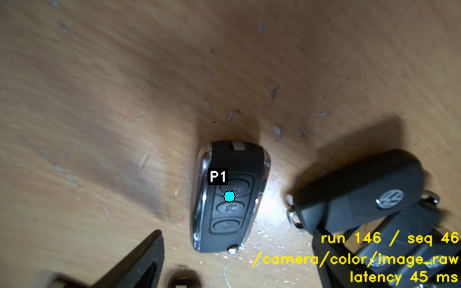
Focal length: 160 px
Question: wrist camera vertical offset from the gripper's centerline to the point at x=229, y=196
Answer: 3.4cm up.

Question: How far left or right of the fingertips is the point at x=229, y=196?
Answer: 0.3cm left.

